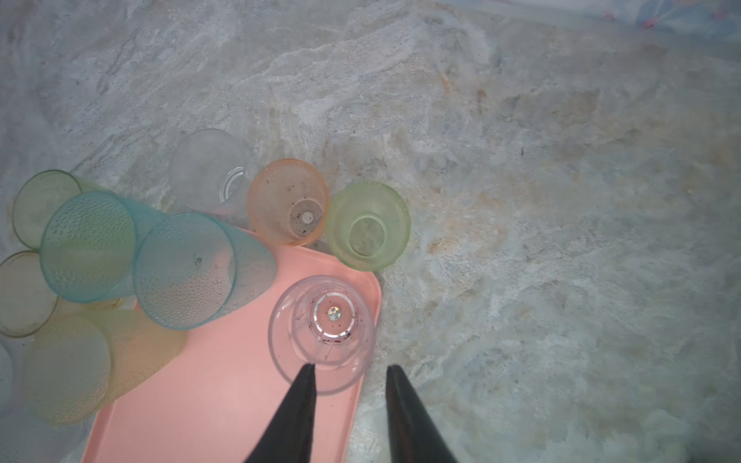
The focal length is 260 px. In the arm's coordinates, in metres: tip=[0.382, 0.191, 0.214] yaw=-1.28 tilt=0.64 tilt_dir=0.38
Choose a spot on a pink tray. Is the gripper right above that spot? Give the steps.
Pink tray: pixel (197, 415)
Going straight down, the gripper lands at: (359, 312)
Offset right in the picture ≈ -0.181 m
Offset up in the picture ≈ -0.105 m
Picture right, in the arm's axes = (cos(yaw), sin(yaw)) = (cos(-1.28), sin(-1.28)) = (0.287, -0.958)
Picture up, in the arm's axes = (-sin(yaw), cos(yaw)) = (0.958, 0.287)
Move = offset right · picture right + offset up · picture up = -0.181 · (0.287, -0.958) + (-0.105) · (0.958, 0.287) = (-0.153, 0.143) m
Target = tip + move = (0.382, 0.191) + (-0.153, 0.143) = (0.229, 0.334) m
Distance to move = √((-0.153)² + 0.143²) = 0.209 m
Lined up (within 0.02 m)? 0.209 ≥ 0.02, so no
